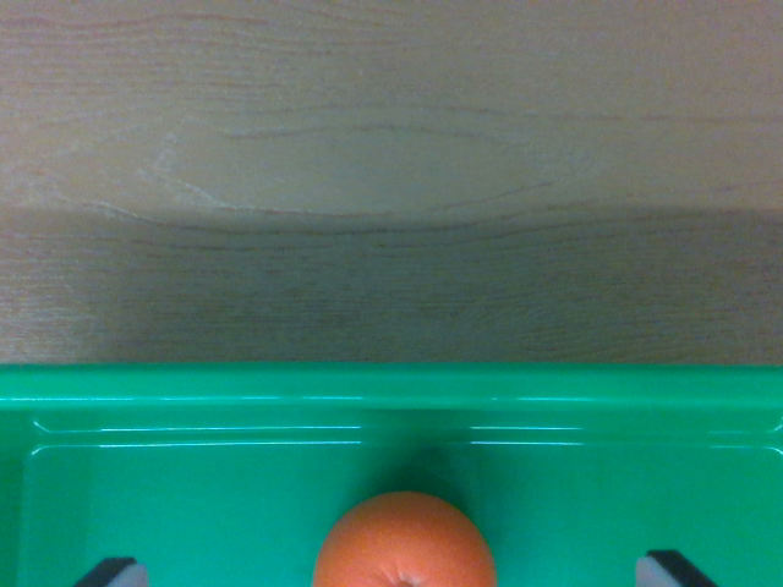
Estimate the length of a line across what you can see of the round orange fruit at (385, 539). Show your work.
Physical span ~ 6.1 cm
Edge pixels: (326, 539), (483, 539)
Apparent span = 483 - 326 = 157 px
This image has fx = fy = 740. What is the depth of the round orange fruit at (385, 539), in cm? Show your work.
Depth = focal length * physical span / apparent span = 740 * 6.1 / 157 = 28.8 cm
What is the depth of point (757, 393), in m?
0.215
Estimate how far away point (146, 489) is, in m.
0.338
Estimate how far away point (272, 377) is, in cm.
21.7
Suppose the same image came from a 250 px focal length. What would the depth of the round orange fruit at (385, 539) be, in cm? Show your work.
Depth = focal length * physical span / apparent span = 250 * 6.1 / 157 = 9.7 cm
